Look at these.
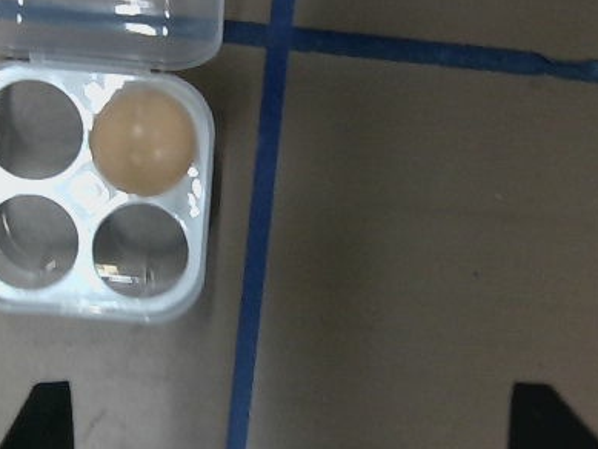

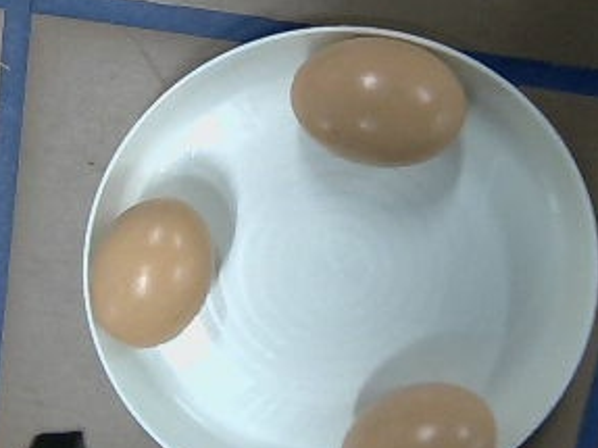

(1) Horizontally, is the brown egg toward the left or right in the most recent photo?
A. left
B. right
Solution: A
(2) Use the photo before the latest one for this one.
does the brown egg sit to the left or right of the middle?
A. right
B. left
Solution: B
